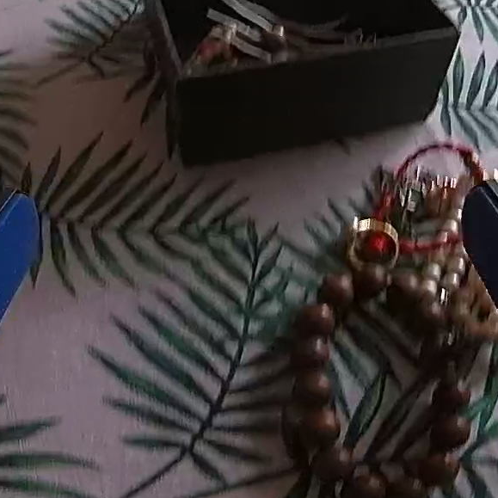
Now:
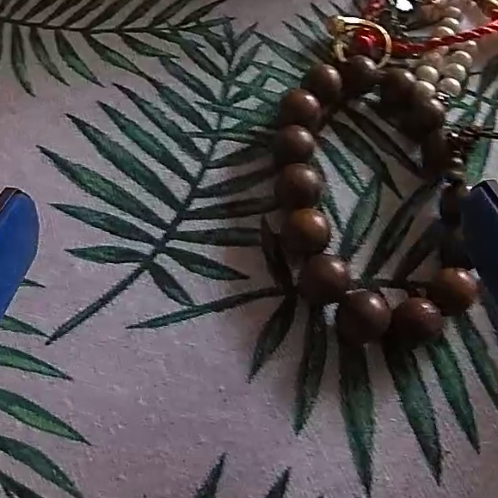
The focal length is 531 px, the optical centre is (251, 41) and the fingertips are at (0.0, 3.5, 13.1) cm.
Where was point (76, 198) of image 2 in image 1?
[124, 394]
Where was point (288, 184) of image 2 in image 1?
[304, 389]
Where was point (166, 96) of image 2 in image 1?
[198, 301]
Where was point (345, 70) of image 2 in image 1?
[357, 278]
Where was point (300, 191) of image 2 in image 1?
[315, 395]
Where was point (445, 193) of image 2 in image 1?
[439, 387]
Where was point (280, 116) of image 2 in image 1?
[299, 324]
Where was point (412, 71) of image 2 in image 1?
[417, 272]
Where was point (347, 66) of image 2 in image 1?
[359, 274]
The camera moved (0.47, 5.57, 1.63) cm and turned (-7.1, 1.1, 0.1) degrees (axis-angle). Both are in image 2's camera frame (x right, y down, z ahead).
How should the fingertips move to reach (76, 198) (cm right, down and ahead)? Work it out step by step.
In image 1: (124, 394)
Lens distortion: too large to triangulate
Depth by eye: about 14.4 cm
Right of the camera: about -5.1 cm
Down from the camera: about 4.6 cm
From the fingertips = (right, down, depth) - fingertips = (-5.1, 4.6, 14.4) - (0.0, 3.5, 13.1) = (-5.1, 1.1, 1.3) cm
If I closed now, would that point be between the fingertips? no
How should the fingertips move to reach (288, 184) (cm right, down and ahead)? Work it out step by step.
In image 1: (304, 389)
Lens distortion: too large to triangulate
Depth by eye: about 14.2 cm
Right of the camera = (x - centre x) * depth / focal length = (288 - 251) * 14.2 / 531 = 1.0 cm
Down from the camera = (y - centre y) * depth / focal length = (184 - 41) * 14.2 / 531 = 3.8 cm
From the fingertips = (right, down, depth) - fingertips = (1.0, 3.8, 14.2) - (0.0, 3.5, 13.1) = (1.0, 0.3, 1.1) cm
If I closed now, would that point be between the fingertips? maybe
